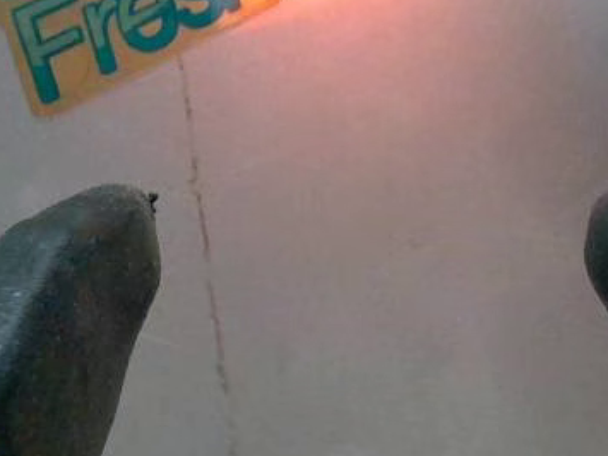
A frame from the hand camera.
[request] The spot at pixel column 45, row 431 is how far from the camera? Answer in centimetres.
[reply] 6.8cm, roughly.
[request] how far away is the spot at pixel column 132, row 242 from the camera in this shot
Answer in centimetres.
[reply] It's roughly 9.2cm from the lens.
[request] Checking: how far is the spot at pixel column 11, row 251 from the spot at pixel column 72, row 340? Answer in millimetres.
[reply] Approximately 12mm.
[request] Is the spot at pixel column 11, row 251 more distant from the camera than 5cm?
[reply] yes
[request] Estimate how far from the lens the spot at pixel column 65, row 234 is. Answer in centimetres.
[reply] Depth: 7.7cm.
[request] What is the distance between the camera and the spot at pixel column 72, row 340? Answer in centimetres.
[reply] I'd say 7.3cm.
